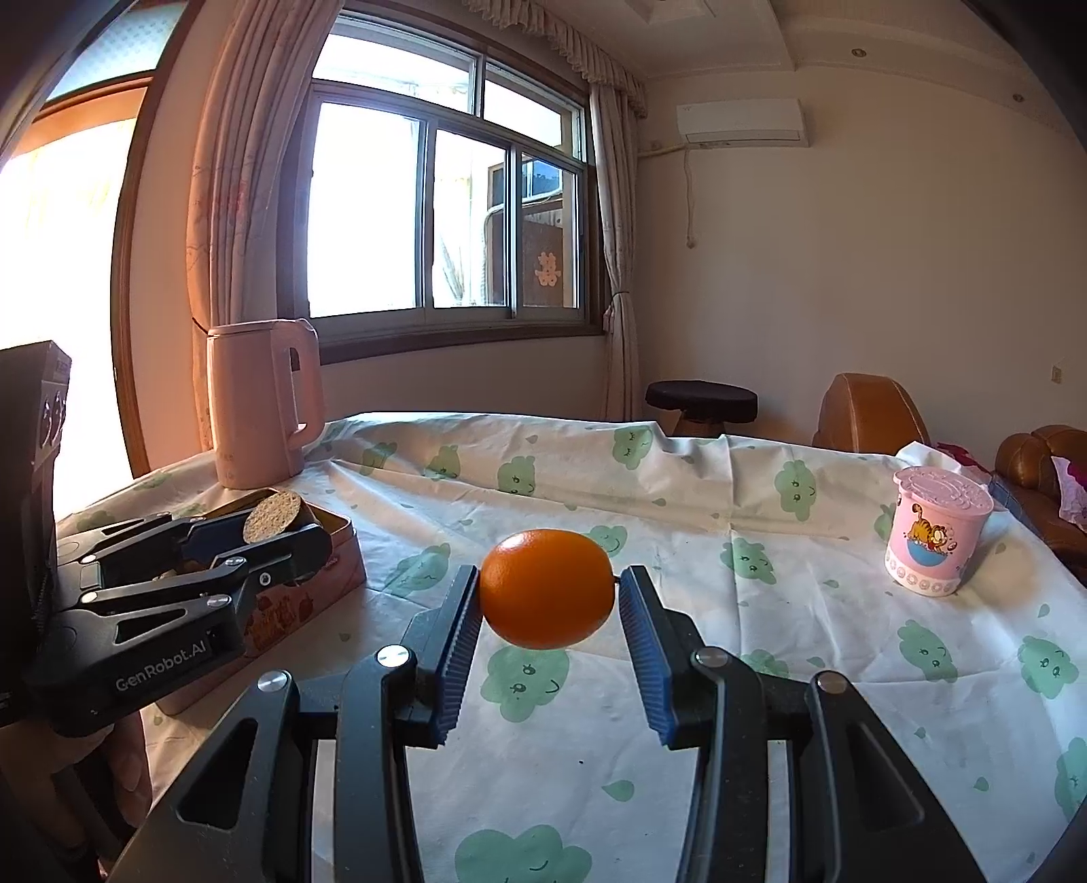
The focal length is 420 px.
Q1. Pushed sideways the long way to the frame's border, which border does the pink kettle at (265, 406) hit, left or right?
a. left
b. right
A1. b

Q2. If the image is cropped to the columns between its left edge and the orange at (545, 583)'s center, is the pink kettle's center inside the crop?
a. yes
b. no
A2. a

Q3. Should the photographer's focus distance for the pink kettle be set nearer or farther compared with that for the orange at (545, 583)?
a. farther
b. nearer
A3. a

Q4. If pixels are streamed from the bottom row upward, does the orange at (545, 583) arrive after the pink kettle?
a. no
b. yes
A4. a

Q5. If the photo were flipped upside down, which of the pink kettle or the orange at (545, 583) would end up nearer the top edge?
a. the orange
b. the pink kettle
A5. a

